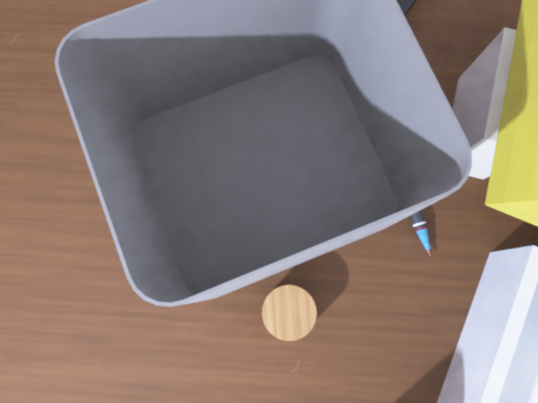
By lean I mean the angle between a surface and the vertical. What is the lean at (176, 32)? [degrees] 0
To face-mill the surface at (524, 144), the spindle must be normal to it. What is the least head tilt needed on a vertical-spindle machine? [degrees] 68
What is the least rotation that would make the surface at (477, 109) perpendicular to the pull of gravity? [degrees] 90
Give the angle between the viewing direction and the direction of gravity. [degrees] 11
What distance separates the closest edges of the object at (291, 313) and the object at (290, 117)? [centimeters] 0.9
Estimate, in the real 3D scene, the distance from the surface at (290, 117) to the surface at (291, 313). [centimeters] 13.7
